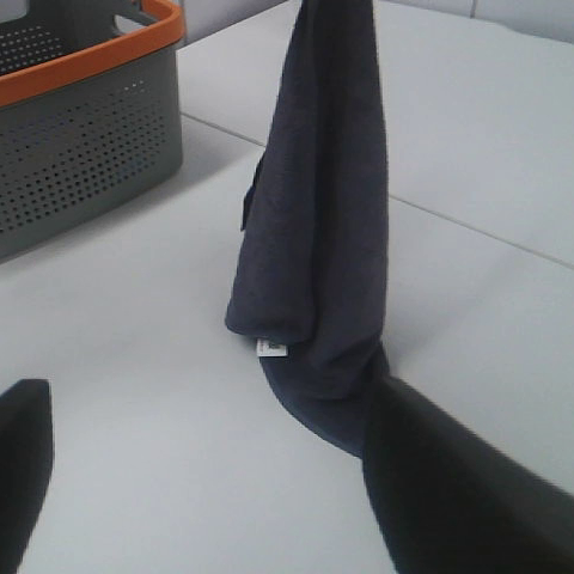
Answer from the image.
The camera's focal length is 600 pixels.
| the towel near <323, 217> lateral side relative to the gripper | right |
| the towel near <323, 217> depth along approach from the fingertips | 25.2 centimeters |
